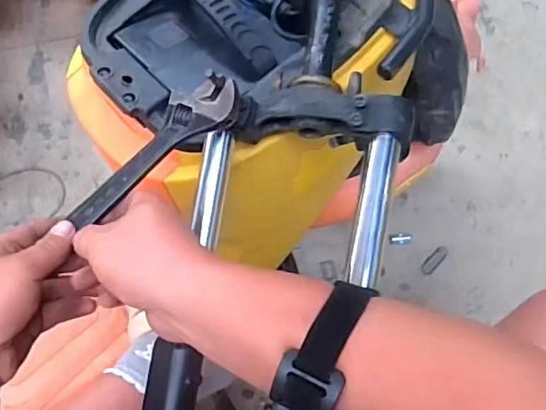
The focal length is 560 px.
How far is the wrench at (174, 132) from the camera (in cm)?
43.7
